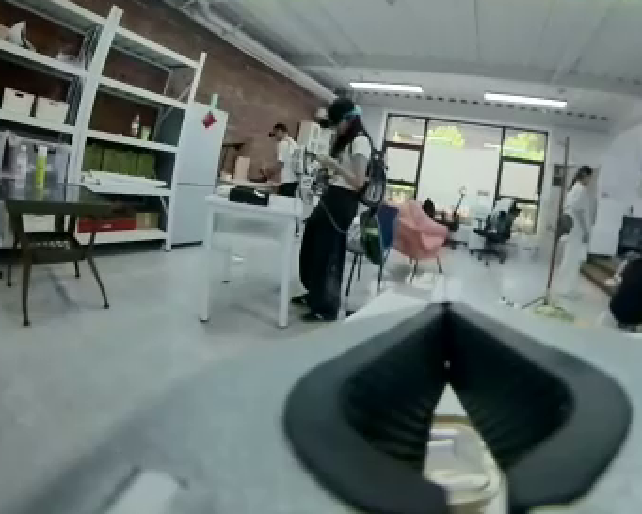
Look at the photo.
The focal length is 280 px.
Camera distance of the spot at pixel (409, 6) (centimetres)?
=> around 199.1 centimetres
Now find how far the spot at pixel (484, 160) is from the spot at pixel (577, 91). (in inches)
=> around 71.0 inches
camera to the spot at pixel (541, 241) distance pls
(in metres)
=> around 3.602 metres
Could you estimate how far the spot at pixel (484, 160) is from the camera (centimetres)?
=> around 371.1 centimetres
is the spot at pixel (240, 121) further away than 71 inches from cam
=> yes
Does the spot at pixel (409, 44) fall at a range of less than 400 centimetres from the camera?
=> yes
